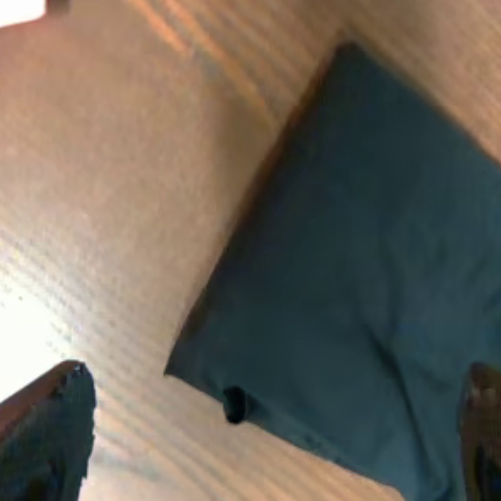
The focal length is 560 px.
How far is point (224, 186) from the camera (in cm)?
29.4
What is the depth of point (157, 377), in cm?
28.4
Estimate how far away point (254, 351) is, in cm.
29.5
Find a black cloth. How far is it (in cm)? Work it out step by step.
Location: (403, 261)
Endpoints: (303, 446), (470, 139)
Size in the image = √((470 - 303)² + (446 - 139)²) = 349 px
True size ≈ 19.9 cm
Depth = focal length · true size / size in the image = 560 · 19.9 / 349 = 31.9 cm
